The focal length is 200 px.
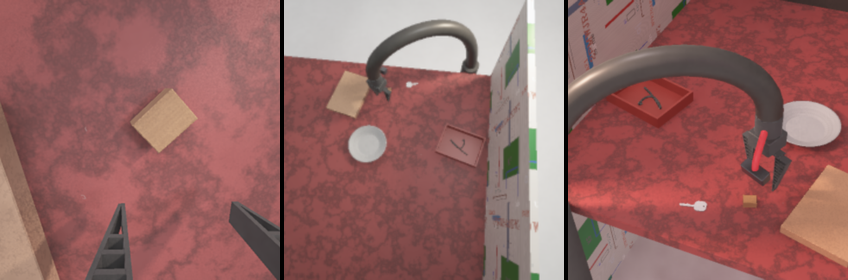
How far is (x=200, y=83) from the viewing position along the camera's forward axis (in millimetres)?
134

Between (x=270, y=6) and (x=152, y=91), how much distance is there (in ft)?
0.270

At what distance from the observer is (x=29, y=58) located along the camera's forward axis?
0.378 ft

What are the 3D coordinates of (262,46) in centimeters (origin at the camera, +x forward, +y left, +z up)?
(13.4, -7.3, 5.7)

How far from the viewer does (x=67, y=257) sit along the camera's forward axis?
15.3 cm

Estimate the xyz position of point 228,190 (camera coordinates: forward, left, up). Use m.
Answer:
(0.157, -0.062, -0.036)

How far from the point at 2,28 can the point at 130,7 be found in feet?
0.243

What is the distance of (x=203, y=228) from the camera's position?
16.3 centimetres

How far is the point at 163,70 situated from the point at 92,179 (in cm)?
8.5

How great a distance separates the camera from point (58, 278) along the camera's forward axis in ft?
0.509

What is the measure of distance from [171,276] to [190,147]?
0.109 m

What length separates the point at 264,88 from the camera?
0.141 meters

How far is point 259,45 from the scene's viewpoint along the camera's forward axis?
134 mm

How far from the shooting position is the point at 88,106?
127mm

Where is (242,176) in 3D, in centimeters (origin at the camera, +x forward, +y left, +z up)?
(15.5, -7.1, -2.6)

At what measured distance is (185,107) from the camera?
120 millimetres
